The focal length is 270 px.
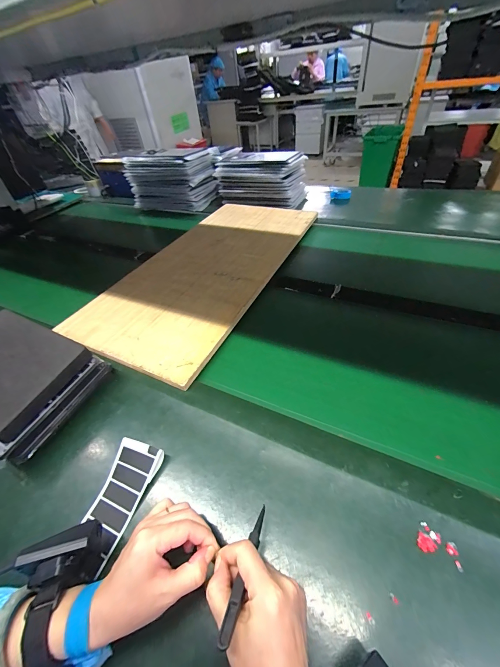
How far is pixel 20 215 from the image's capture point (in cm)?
101.4

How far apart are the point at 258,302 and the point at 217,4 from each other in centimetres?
59.2

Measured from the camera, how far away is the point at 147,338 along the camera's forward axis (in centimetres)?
51.3

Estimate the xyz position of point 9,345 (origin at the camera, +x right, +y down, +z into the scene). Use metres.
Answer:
(-0.393, 0.019, 0.441)

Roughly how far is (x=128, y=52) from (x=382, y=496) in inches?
44.66

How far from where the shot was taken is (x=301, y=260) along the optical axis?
0.705m

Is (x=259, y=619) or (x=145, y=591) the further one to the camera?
(x=145, y=591)

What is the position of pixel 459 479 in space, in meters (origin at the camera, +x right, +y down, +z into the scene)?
(0.243, 0.169, 0.320)

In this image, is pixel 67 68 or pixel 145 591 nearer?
pixel 145 591

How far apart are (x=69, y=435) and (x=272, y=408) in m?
0.308

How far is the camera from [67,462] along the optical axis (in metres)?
0.385

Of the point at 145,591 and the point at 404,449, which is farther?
the point at 404,449

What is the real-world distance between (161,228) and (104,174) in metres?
0.541

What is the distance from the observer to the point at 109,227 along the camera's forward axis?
3.453ft

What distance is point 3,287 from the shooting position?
29.06 inches

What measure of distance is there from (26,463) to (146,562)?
0.270 meters

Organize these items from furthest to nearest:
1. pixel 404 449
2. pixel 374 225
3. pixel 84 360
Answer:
pixel 374 225
pixel 84 360
pixel 404 449

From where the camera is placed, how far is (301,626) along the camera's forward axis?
0.228 m

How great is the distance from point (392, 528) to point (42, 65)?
1.430m

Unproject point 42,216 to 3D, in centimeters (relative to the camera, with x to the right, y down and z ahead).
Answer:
(-89.2, -50.3, 115.5)

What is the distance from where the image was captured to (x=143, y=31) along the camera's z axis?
0.640 metres

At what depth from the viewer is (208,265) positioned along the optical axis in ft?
2.221

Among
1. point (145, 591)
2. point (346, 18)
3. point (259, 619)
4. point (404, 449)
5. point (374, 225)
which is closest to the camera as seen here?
point (259, 619)
